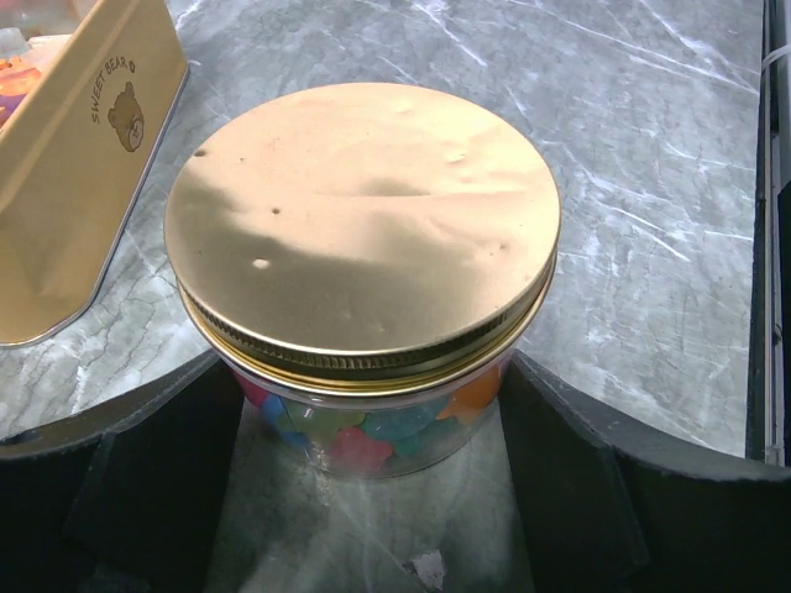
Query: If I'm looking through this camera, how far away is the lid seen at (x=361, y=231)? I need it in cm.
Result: The lid seen at (x=361, y=231) is at a depth of 9.4 centimeters.
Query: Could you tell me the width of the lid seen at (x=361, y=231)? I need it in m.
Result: For the lid seen at (x=361, y=231), the width is 0.076 meters.
